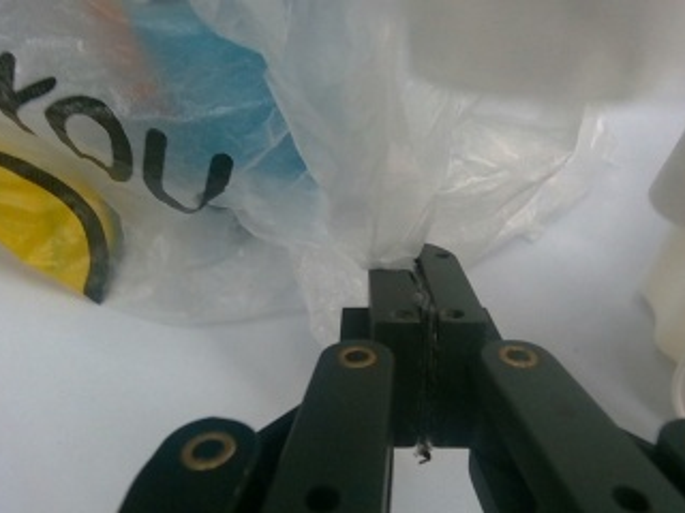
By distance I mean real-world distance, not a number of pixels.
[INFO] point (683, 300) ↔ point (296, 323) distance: 12 centimetres
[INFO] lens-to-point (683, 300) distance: 12 centimetres
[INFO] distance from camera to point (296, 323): 17 centimetres
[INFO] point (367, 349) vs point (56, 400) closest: point (367, 349)
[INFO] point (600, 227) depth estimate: 18 centimetres
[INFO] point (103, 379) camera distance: 16 centimetres
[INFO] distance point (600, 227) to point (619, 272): 2 centimetres
